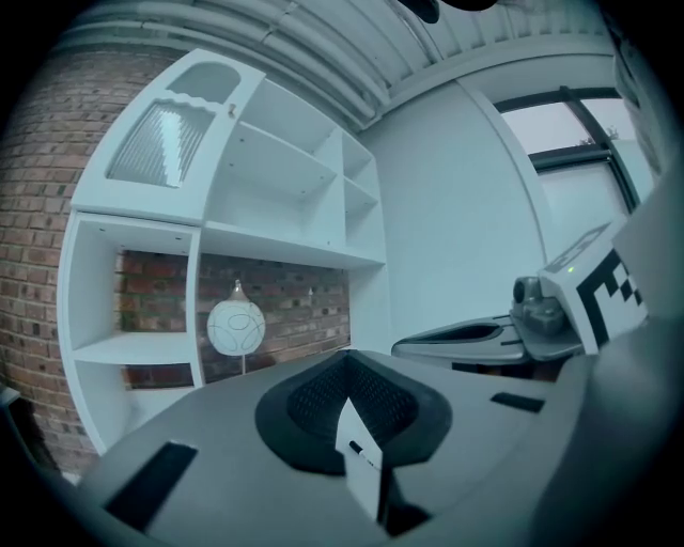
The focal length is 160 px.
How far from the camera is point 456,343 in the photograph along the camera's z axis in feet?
0.321

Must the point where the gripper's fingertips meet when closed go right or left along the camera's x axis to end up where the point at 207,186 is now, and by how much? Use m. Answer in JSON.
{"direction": "left", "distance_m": 0.284}

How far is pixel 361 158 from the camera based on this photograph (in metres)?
0.820

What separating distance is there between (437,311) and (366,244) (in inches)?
20.66

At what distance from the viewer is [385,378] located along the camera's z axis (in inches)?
2.69

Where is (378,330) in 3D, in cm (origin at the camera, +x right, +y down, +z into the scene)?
(16.8, 29.4, 74.6)

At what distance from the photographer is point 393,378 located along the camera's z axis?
67 mm

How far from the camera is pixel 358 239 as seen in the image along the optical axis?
84.3 centimetres

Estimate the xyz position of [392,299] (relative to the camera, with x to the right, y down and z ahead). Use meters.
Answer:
(0.298, 0.183, 0.962)

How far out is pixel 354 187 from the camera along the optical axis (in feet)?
2.161

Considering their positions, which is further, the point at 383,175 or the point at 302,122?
the point at 383,175

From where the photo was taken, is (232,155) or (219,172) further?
(219,172)

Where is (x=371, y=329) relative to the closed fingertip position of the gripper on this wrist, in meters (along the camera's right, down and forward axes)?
(0.128, 0.245, 0.663)

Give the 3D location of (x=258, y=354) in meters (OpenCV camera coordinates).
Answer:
(-0.345, 0.338, 0.561)

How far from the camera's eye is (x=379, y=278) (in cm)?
76.5

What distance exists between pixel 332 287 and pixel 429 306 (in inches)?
21.31

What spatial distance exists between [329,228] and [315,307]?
0.412 m

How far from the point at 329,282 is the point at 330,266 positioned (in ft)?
0.451

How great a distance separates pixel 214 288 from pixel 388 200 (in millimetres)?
1117

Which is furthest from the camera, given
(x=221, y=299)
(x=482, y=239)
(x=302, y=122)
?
(x=482, y=239)

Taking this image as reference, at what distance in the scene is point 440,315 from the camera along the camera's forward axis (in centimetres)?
76.5

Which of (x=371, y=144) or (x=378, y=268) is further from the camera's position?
(x=371, y=144)

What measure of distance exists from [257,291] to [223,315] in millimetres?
339

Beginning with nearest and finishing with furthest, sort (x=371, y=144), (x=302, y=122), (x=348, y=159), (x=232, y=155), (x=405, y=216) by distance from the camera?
(x=232, y=155) < (x=302, y=122) < (x=348, y=159) < (x=405, y=216) < (x=371, y=144)

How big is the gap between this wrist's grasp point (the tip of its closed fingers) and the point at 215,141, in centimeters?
48.2

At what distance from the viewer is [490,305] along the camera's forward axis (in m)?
0.618

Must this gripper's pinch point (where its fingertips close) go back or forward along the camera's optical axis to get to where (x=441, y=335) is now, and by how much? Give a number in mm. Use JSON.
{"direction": "forward", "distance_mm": 21}
